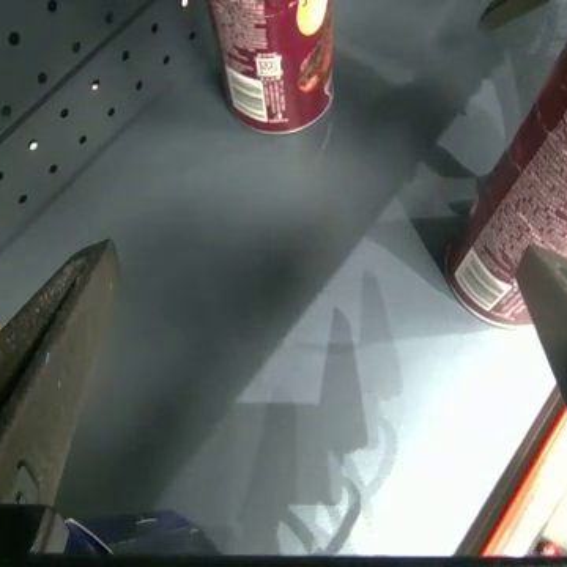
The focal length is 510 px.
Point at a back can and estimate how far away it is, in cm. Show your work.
Position in the image: (276, 57)
Opposite edges: (224, 66), (331, 66)
Span in pixels = 331 - 224 = 107 px
Physical span: about 5.9 cm
Depth = focal length * physical span / span in pixels = 510 * 5.9 / 107 = 28.1 cm
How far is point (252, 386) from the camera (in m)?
0.252
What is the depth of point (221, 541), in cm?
22.6
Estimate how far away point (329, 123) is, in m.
0.314
